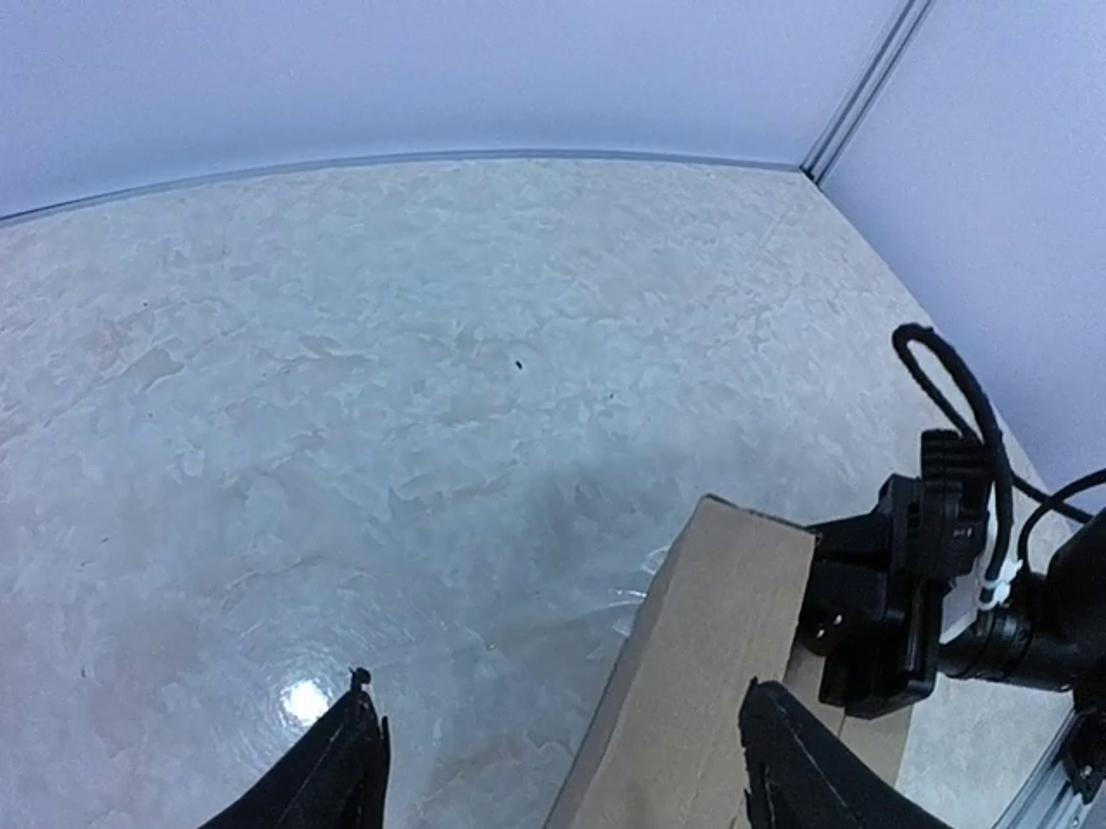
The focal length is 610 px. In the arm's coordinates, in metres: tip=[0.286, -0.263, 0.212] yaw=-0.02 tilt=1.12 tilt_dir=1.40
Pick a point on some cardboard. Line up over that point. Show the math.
Cardboard: pixel (659, 764)
Going straight down, the gripper lands at: (436, 773)
Offset right in the picture ~ 0.060 m
Offset up in the picture ~ -0.003 m
Picture right, in the arm's axes = (cos(yaw), sin(yaw)) = (cos(-0.02), sin(-0.02)) = (1.000, -0.020)
Picture up, in the arm's axes = (-sin(yaw), cos(yaw)) = (0.020, 1.000)
Move = offset right * picture right + offset up * picture up = 0.060 * (1.000, -0.020) + (-0.003) * (0.020, 1.000) = (0.060, -0.004) m
Goal = tip + move = (0.286, -0.263) + (0.060, -0.004) = (0.346, -0.267) m
Distance to move = sqrt(0.060**2 + (-0.004)**2) = 0.060 m
Lined up before moving (within 0.02 m)? 0.060 >= 0.02, so no
